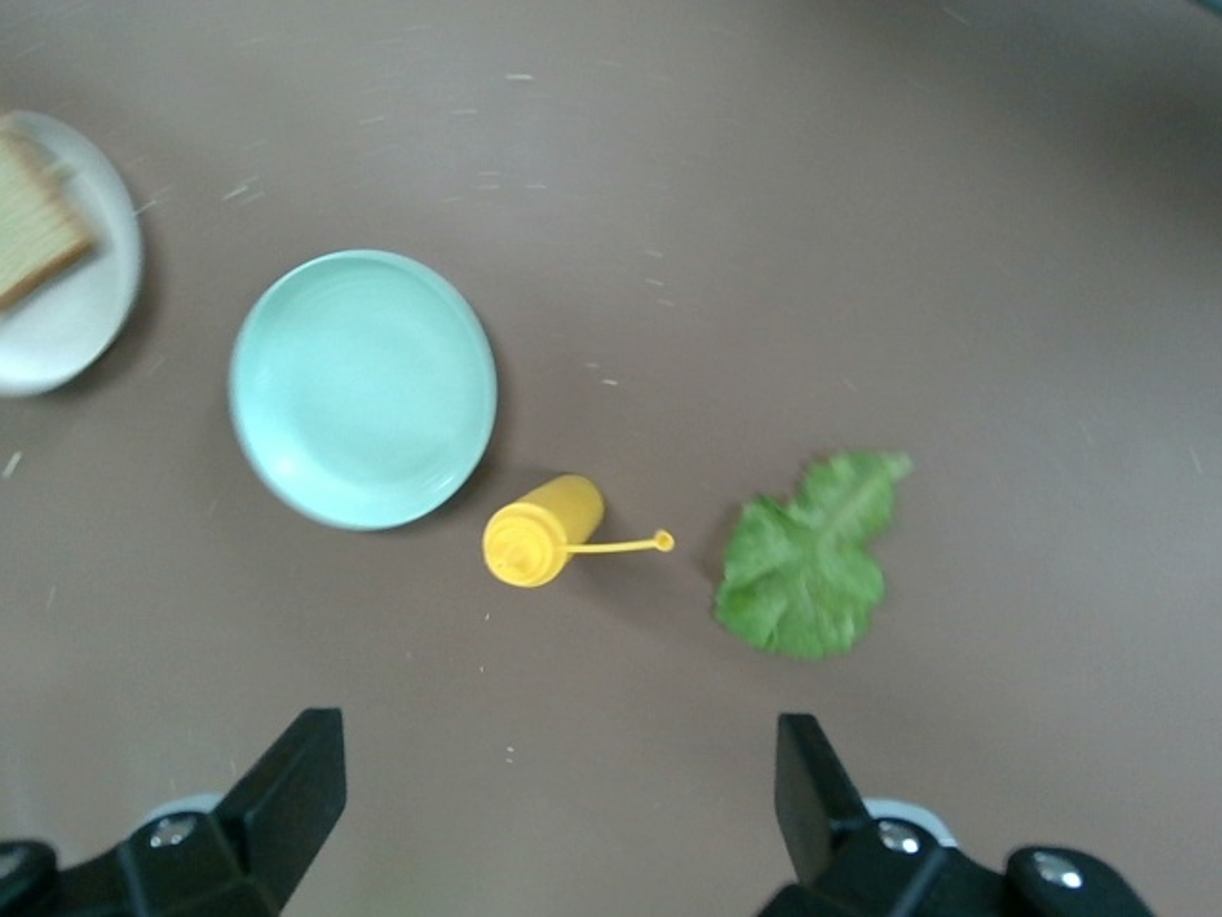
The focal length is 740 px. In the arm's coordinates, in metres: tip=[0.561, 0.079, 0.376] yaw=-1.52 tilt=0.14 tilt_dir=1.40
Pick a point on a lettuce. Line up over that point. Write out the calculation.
Lettuce: at (810, 560)
Where the gripper would land: (665, 500)
Gap right in the picture ≈ 0.099 m
Gap up in the picture ≈ -0.038 m
Picture right, in the arm's axes = (cos(yaw), sin(yaw)) = (cos(-1.52), sin(-1.52)) = (0.051, -0.999)
Picture up, in the arm's axes = (-sin(yaw), cos(yaw)) = (0.999, 0.051)
Move = gap right × picture right + gap up × picture up = 0.099 × (0.051, -0.999) + (-0.038) × (0.999, 0.051) = (-0.033, -0.101) m
Goal = tip + move = (0.561, 0.079) + (-0.033, -0.101) = (0.528, -0.022) m
Length of the move = √((-0.033)² + (-0.101)²) = 0.106 m
Lined up to begin with (within 0.02 m)? 0.106 ≥ 0.02, so no
